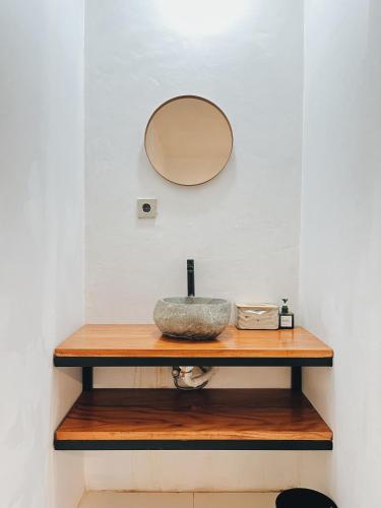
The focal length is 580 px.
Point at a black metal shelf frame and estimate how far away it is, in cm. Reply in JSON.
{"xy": [196, 362], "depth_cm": 202.2}
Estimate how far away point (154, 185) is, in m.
2.447
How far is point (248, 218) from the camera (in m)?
2.449
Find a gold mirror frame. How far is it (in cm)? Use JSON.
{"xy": [188, 140], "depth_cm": 244.0}
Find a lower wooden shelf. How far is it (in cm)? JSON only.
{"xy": [193, 421], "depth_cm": 212.9}
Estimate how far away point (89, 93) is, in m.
2.440
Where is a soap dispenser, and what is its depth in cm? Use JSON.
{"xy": [286, 316], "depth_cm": 236.1}
